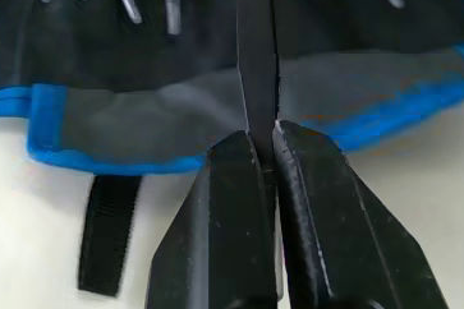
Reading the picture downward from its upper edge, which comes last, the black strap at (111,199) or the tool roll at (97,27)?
the black strap
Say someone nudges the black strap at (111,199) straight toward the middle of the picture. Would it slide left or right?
right
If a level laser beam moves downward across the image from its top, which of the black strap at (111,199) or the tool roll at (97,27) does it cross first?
the tool roll
